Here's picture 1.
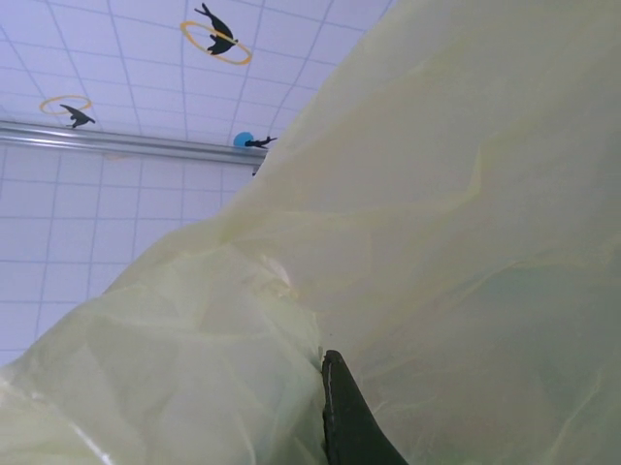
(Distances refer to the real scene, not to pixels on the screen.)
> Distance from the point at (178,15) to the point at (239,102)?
I get 20.6 cm.
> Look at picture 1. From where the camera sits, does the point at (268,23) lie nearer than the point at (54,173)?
Yes
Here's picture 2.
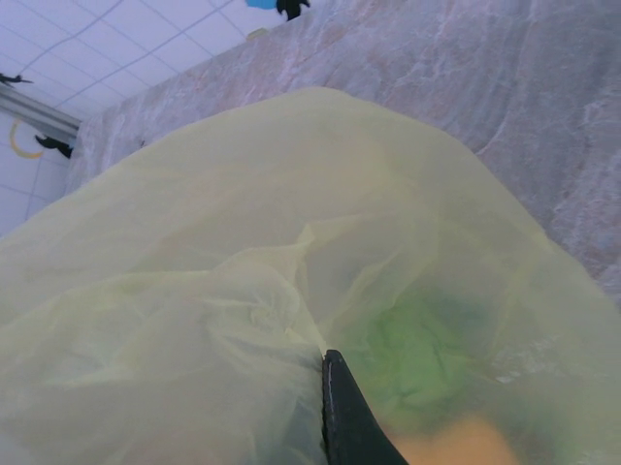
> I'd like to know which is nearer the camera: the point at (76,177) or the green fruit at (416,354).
The green fruit at (416,354) is nearer.
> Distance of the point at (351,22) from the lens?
36.6 cm from the camera.
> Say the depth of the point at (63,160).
Looks like 75.8 cm.
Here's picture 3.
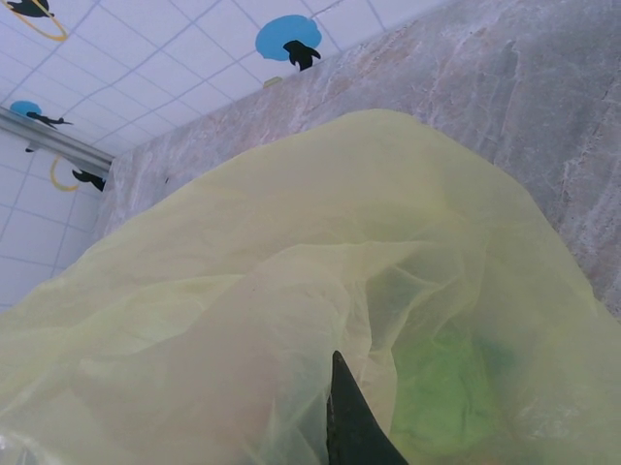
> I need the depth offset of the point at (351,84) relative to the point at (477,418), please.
It's 18.8 cm deeper.
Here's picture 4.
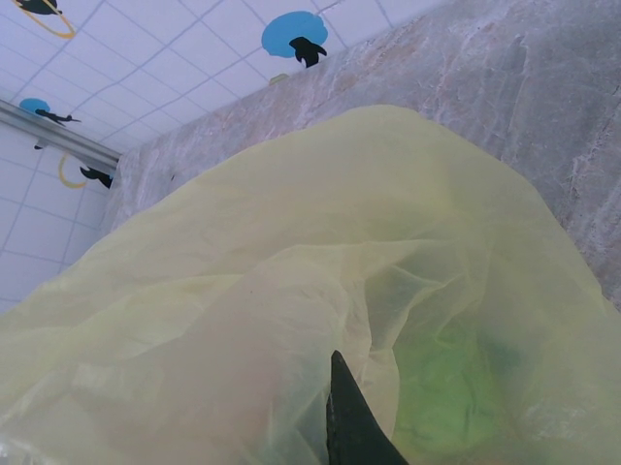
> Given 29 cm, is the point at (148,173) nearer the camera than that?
No
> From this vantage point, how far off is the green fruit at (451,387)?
The green fruit at (451,387) sits about 20.5 cm away.
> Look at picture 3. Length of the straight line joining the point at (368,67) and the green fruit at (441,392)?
I get 31.6 cm.
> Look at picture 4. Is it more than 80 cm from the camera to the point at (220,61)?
No
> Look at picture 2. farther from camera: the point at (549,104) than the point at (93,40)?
No
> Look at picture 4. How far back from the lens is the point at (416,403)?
That's 20.1 cm.
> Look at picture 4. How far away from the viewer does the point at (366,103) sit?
Maybe 37.5 cm.
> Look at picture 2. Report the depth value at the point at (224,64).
About 48.0 cm.
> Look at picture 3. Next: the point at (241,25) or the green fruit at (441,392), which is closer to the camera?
The nearer one is the green fruit at (441,392).
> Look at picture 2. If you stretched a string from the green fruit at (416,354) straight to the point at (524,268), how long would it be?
Close to 8.2 cm.
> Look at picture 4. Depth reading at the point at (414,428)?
Estimated at 19.8 cm.
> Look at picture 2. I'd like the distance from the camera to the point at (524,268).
22.5 cm from the camera.
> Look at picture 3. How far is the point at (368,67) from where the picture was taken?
Estimated at 39.0 cm.
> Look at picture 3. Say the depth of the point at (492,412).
Approximately 20.8 cm.
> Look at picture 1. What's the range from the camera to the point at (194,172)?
I'd say 83.4 cm.
